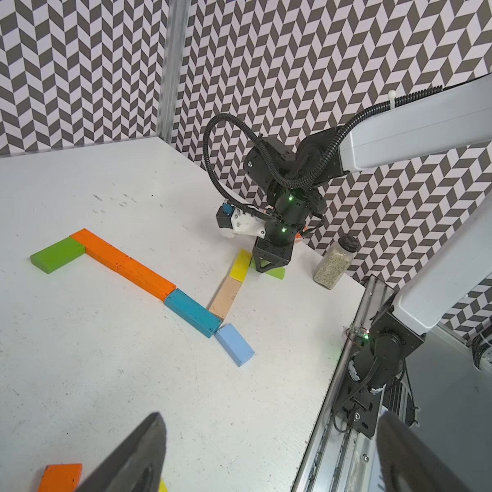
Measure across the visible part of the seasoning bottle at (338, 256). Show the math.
True span ≈ 11.8 cm
Opposite edges: (320, 284), (353, 236)
Apparent span = sqrt((353 - 320)^2 + (284 - 236)^2) = 58 px
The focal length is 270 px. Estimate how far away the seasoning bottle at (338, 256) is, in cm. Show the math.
Depth = focal length * true span / apparent span = 270 * 11.8 / 58 = 54.9 cm
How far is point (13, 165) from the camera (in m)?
0.50
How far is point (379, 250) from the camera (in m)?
0.69
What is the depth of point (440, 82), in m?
0.52
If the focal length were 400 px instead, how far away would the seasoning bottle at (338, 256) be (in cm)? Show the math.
Depth = focal length * true span / apparent span = 400 * 11.8 / 58 = 81.4 cm
